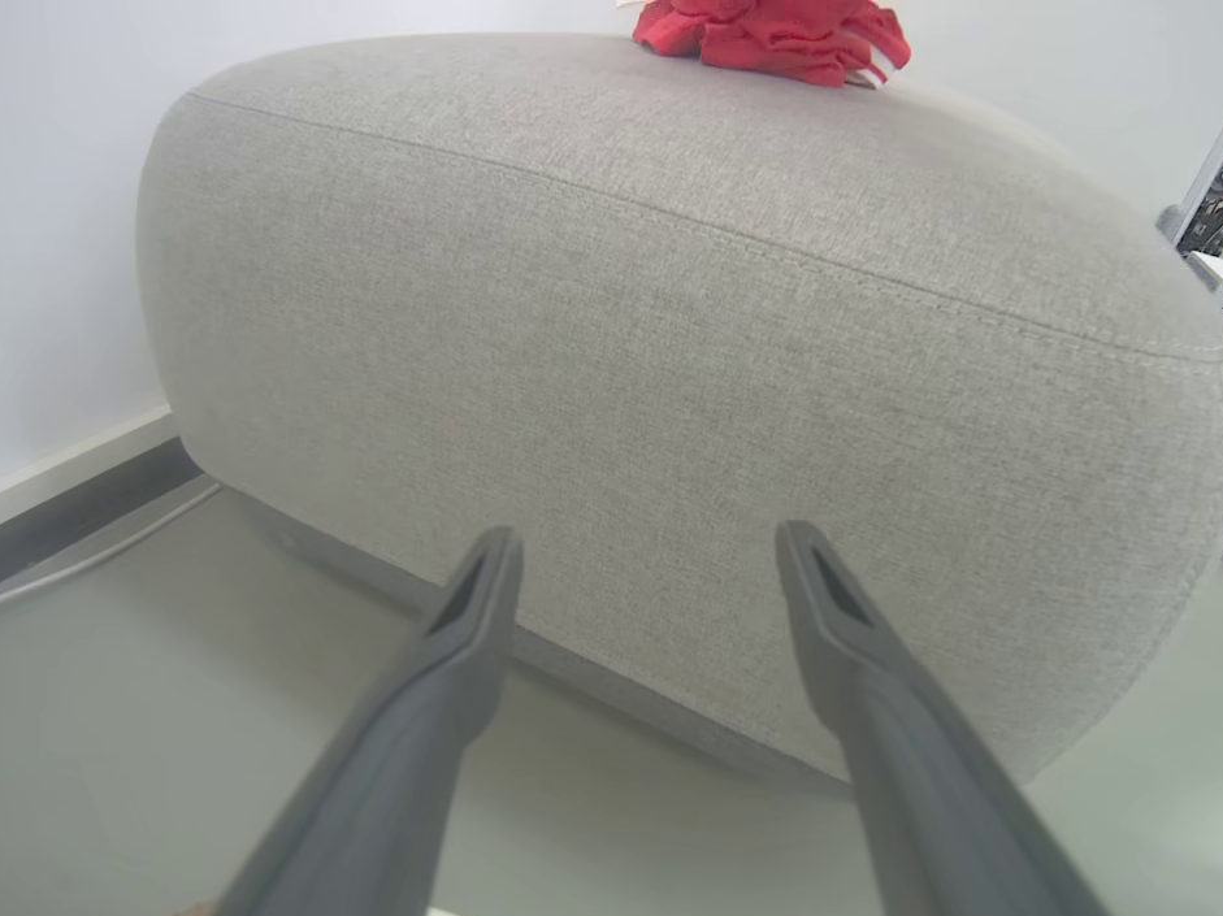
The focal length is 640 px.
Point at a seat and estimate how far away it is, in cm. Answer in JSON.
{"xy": [660, 324], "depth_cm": 23.8}
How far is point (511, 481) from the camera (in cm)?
28.5
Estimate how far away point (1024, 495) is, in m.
0.215
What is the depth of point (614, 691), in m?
0.341
